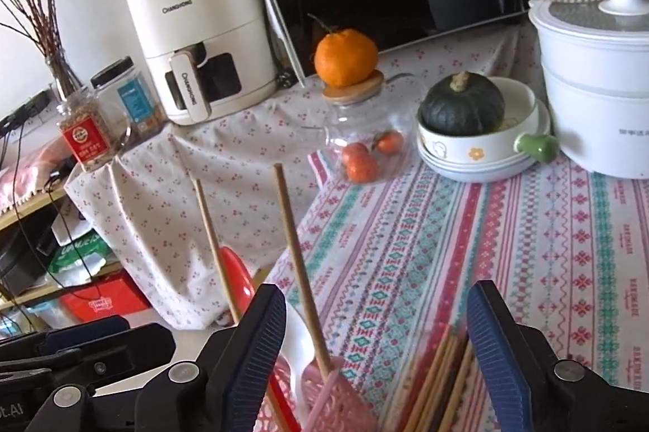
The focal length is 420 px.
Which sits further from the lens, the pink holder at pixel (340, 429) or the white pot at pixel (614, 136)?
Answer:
the white pot
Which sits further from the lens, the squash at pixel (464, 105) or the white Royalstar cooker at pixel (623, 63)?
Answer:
the squash
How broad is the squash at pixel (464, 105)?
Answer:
about 10 centimetres
